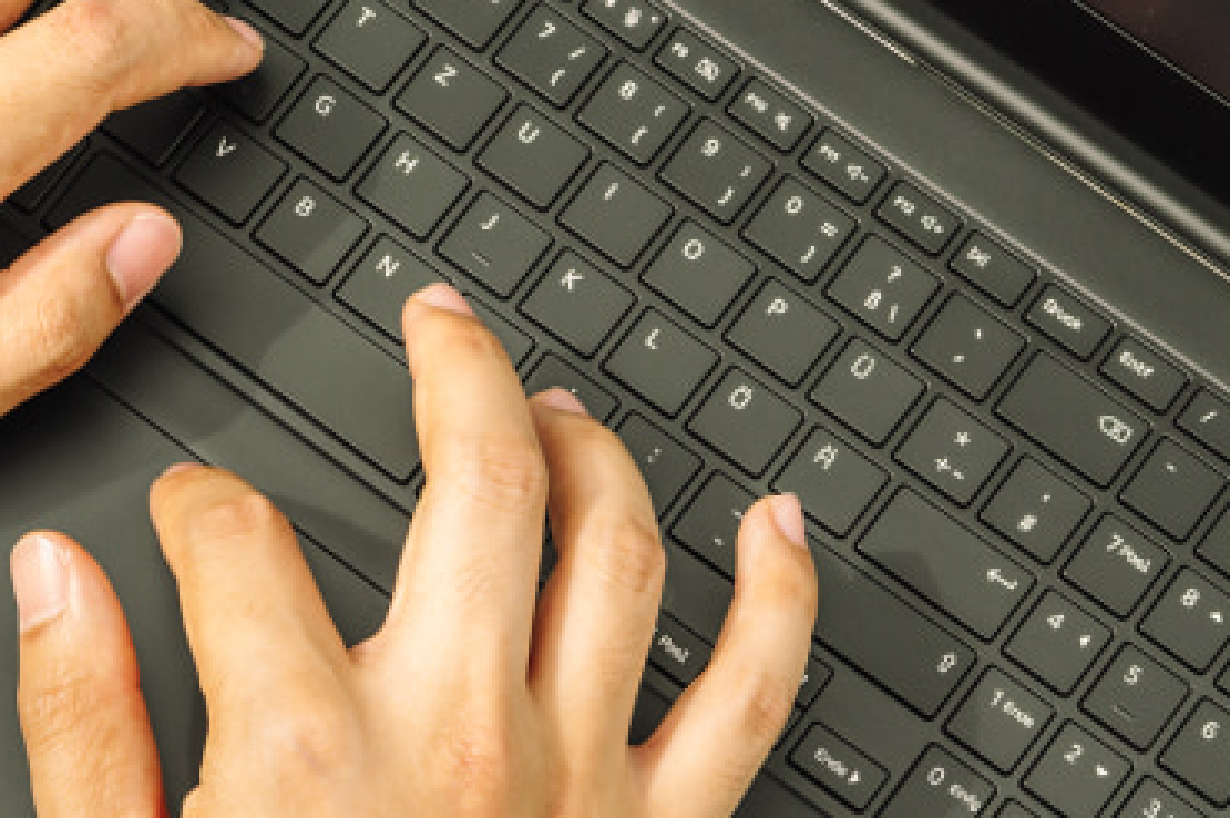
Prompt: Between the keyboard key at (270, 327) and the spot at pixel (962, 483), what's the distance? Reply in plain English.
Response: In the real scene, the keyboard key at (270, 327) and the spot at pixel (962, 483) are separated by 134 mm, point to point.

Prompt: Give me the depth of the keyboard key at (270, 327). Reply in plain English.
Response: Relative to the camera, the keyboard key at (270, 327) sits at a depth of 504 mm.

Prompt: How far is the spot at pixel (729, 44) from where the picture was taken? Reply in plain English.
Response: The spot at pixel (729, 44) appears at a camera distance of 527 mm.

Prompt: how far away is the spot at pixel (1118, 214) from the camera in this shot
Reply in plain English.
Response: The spot at pixel (1118, 214) sits 526 mm from the camera.

Prompt: How far is the spot at pixel (962, 483) from where the picture was taken? Reply in plain English.
Response: The spot at pixel (962, 483) has a depth from the camera of 506 mm.

Prompt: need distance the spot at pixel (729, 44) to the spot at pixel (254, 327)
Reply in plain English.
Response: As the crow flies, the spot at pixel (729, 44) to the spot at pixel (254, 327) is 107 mm.

Prompt: How far from the camera would you say the spot at pixel (254, 327) is? Reply in plain English.
Response: In camera coordinates, the spot at pixel (254, 327) has a depth of 504 mm.

